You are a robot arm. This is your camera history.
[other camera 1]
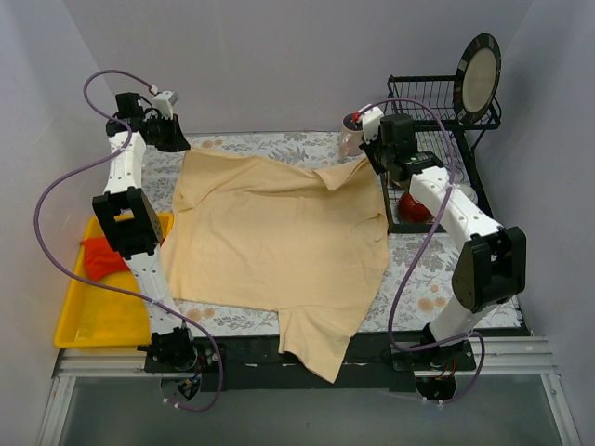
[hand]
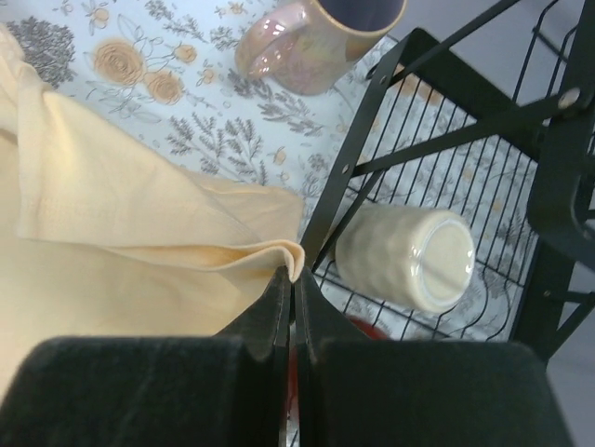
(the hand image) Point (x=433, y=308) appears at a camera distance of 0.279 m.
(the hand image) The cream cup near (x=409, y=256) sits 0.268 m from the camera.
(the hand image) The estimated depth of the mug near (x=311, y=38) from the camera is 0.276 m.
